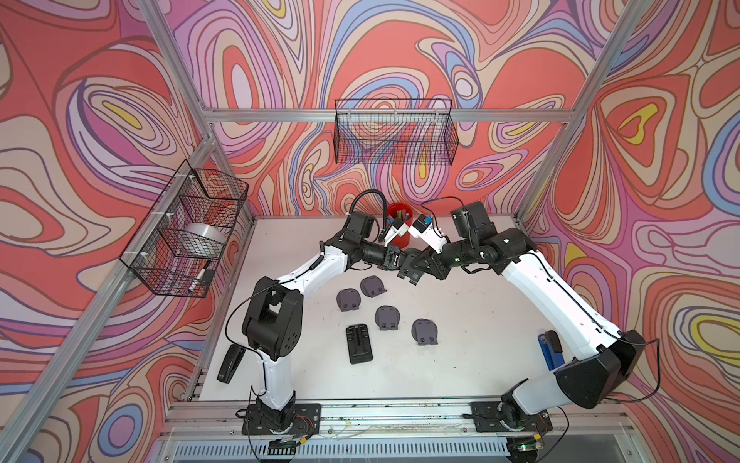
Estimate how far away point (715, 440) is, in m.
0.556
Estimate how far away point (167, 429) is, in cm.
73.9
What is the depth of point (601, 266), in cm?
82.4
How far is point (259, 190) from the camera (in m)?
1.160
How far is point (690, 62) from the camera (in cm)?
59.2
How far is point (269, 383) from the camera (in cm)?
58.2
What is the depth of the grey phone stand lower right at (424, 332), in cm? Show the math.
Endpoints: (410, 332), (439, 332)
Physical size: about 8.9 cm
Size in the image = 439 - 410 = 29 px
Focal length: about 280 px
Depth = focal length * physical size / size in the image = 280 * 8.9 / 29 = 85.9 cm
